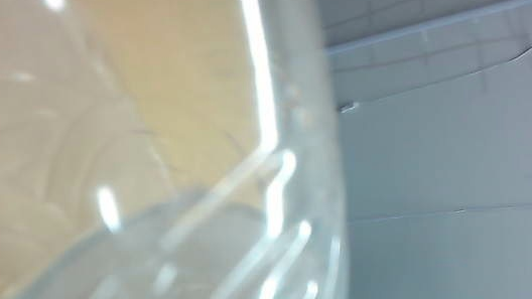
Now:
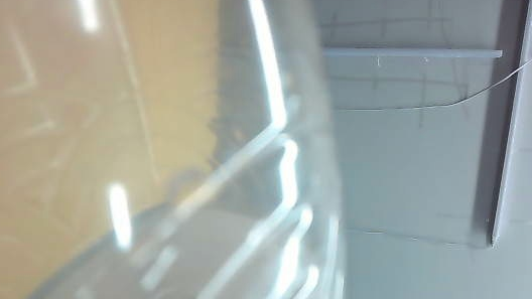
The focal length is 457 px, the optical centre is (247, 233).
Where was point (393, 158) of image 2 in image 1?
[462, 129]
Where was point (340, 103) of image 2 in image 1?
[392, 87]
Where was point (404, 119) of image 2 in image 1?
[465, 86]
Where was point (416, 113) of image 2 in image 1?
[477, 77]
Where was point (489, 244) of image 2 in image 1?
out of view
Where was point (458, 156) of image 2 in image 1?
out of view
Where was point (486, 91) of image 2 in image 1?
out of view
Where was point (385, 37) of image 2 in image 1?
[426, 10]
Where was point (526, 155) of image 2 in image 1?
out of view
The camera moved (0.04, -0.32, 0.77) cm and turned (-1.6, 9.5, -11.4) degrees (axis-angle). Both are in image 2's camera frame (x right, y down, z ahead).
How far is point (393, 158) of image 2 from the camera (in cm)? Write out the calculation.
In image 1: (462, 129)
Lens distortion: small
Without the rotation = (462, 129) rotated by (1.6, -9.5, 11.4) degrees = (393, 157)
Disparity in y = 157 - 158 = -1 px, too small to triangulate
Estimated depth ≈ 159.0 cm
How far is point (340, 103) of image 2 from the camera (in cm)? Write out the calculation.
In image 1: (392, 87)
Lens distortion: small
Without the rotation = (392, 87) rotated by (1.6, -9.5, 11.4) degrees = (339, 103)
Disparity in x = 339 - 340 = -1 px, too small to triangulate
Estimated depth ≈ 159.6 cm
